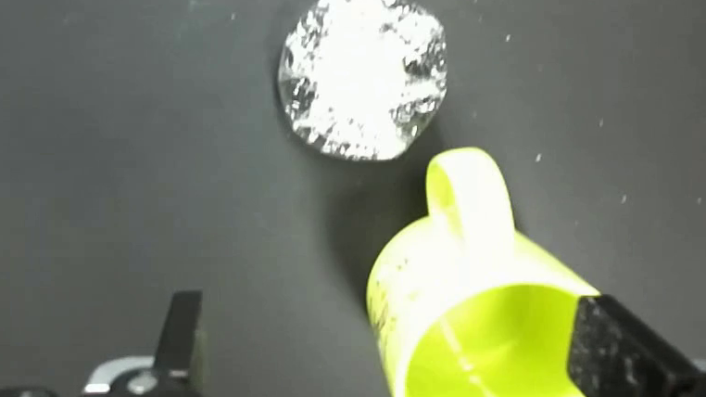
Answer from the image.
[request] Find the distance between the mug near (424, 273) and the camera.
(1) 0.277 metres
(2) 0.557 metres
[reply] (1)
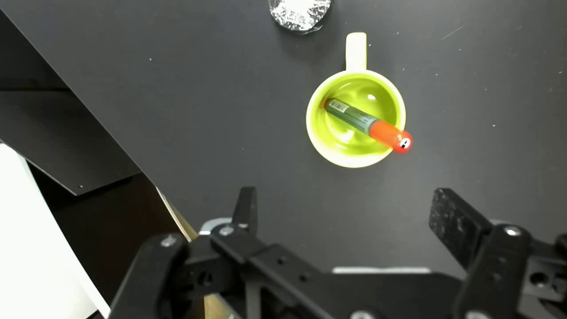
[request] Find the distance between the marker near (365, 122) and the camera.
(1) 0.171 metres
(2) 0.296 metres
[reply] (2)
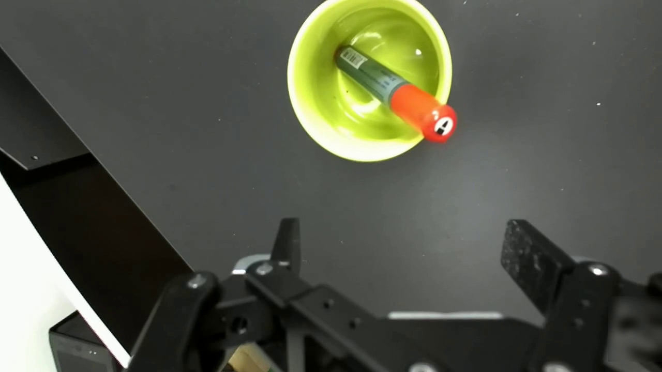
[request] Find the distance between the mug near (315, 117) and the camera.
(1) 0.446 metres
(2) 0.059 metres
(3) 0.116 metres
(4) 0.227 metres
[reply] (4)
